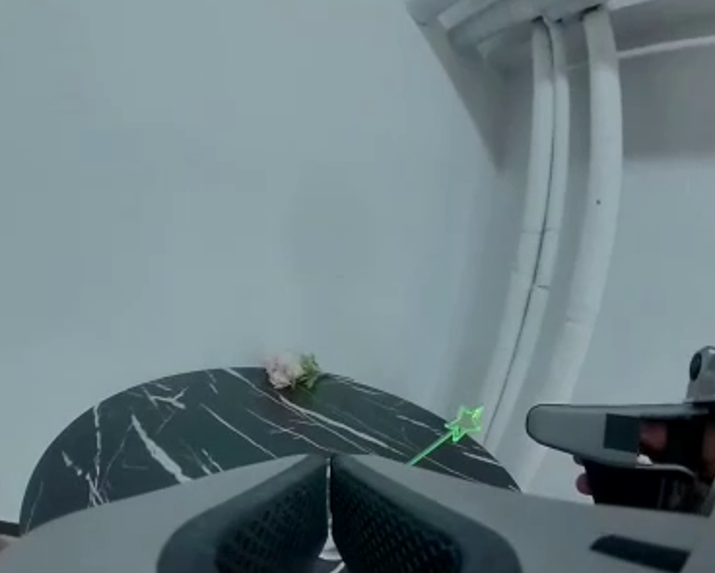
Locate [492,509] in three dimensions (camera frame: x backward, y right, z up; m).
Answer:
(-0.061, 0.036, -0.057)

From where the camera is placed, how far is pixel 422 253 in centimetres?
107.9

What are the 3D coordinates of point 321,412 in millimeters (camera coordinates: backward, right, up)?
(-636, -80, -292)

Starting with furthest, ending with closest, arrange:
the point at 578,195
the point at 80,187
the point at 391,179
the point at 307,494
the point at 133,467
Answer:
the point at 391,179 → the point at 578,195 → the point at 80,187 → the point at 133,467 → the point at 307,494

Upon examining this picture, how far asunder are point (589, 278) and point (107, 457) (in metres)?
1.105

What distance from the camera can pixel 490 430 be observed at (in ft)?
2.823

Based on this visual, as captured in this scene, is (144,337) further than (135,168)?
Yes

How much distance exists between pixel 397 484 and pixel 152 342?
81.9 centimetres

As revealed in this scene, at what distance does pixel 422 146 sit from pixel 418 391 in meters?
0.955

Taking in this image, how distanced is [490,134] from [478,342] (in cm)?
91.0

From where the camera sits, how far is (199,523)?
0.052 metres

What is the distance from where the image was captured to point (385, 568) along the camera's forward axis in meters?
0.067

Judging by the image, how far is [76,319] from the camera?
56.1cm

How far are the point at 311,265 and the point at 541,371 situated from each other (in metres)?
0.745

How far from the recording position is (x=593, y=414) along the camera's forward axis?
5.13 inches

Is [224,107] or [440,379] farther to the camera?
[440,379]

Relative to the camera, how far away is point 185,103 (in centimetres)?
63.7

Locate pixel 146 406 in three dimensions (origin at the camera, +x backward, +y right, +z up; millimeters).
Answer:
(-483, -432, -243)

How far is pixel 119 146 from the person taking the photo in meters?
0.572

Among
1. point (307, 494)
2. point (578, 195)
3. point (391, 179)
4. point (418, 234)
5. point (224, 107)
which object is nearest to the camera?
point (307, 494)

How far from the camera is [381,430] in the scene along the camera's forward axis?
1.993 ft

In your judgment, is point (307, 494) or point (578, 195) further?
point (578, 195)
